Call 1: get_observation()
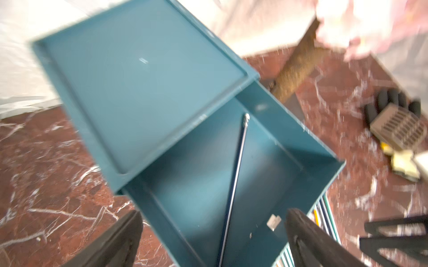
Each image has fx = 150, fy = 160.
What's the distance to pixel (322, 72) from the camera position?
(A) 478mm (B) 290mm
(A) 478mm
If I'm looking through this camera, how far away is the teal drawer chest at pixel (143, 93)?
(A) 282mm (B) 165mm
(B) 165mm
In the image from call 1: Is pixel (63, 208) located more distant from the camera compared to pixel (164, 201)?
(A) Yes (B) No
(A) Yes
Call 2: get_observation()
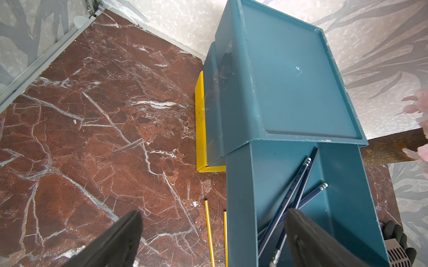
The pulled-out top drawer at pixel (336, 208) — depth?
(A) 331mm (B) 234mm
(B) 234mm
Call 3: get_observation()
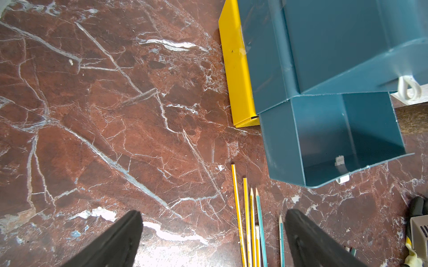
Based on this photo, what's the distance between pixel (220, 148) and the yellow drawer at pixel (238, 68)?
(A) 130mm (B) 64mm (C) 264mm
(A) 130mm
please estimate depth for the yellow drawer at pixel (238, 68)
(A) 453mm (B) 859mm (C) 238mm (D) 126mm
(C) 238mm
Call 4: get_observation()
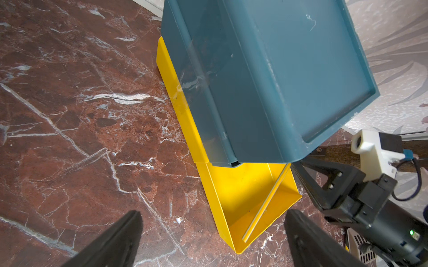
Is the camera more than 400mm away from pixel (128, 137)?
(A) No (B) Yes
(A) No
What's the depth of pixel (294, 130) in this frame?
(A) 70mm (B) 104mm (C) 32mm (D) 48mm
(B) 104mm
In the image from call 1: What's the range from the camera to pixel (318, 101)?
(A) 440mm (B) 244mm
(A) 440mm
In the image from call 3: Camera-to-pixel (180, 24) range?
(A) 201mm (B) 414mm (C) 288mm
(C) 288mm
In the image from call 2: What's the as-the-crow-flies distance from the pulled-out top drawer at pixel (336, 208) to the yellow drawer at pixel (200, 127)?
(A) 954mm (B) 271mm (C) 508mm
(B) 271mm
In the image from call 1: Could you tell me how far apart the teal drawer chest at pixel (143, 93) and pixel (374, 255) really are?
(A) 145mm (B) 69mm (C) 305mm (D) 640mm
(C) 305mm
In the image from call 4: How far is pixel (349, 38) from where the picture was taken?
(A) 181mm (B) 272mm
(A) 181mm
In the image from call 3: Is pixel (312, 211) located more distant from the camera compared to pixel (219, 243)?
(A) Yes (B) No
(A) Yes
